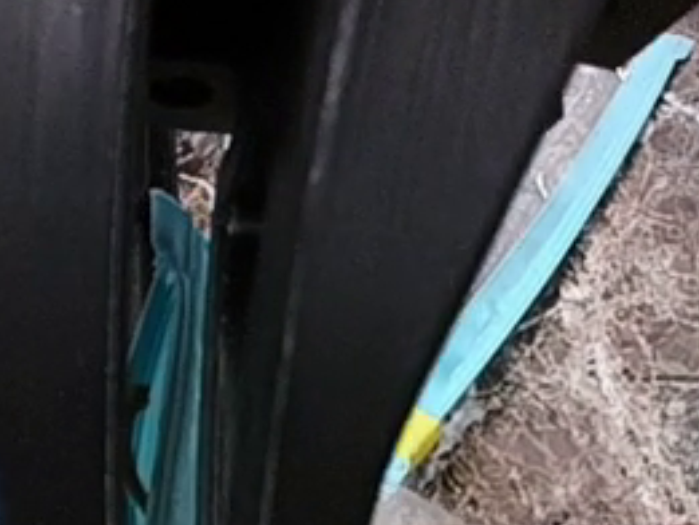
**Question:** For this image, is the camera closer to the surface at x=470, y=127 or not, when compared with the surface at x=483, y=475? (yes/no)
**Answer:** Yes.

**Question:** Which is at a greater distance from the camera, the surface at x=314, y=352 or the surface at x=159, y=507?
**Answer:** The surface at x=159, y=507.

**Question:** Give me the difference in range between the surface at x=512, y=346 and the surface at x=665, y=421, the first being farther. I need it in mm.
**Answer:** 37 mm.

**Question:** What's the depth to the surface at x=646, y=215? I need it in mm.
**Answer:** 269 mm.

